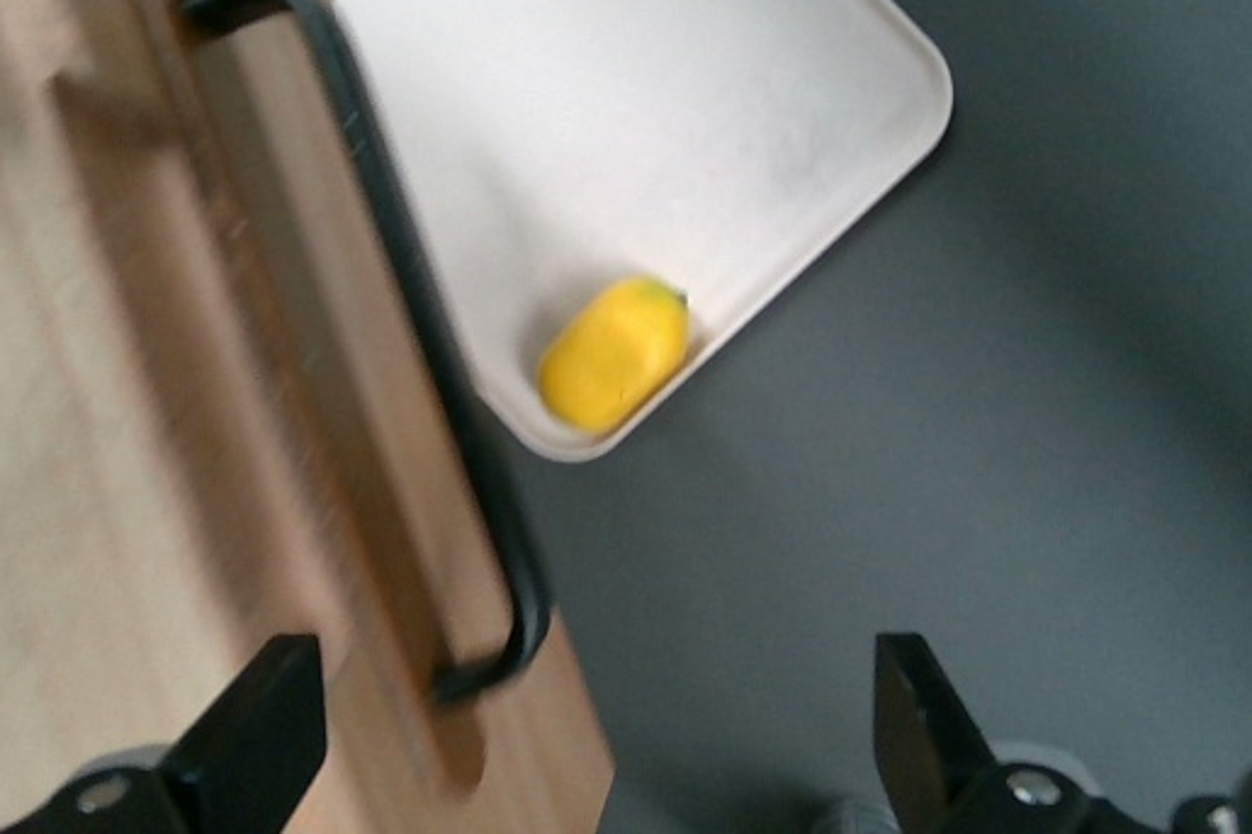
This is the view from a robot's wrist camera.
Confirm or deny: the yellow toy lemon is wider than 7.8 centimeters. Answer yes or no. no
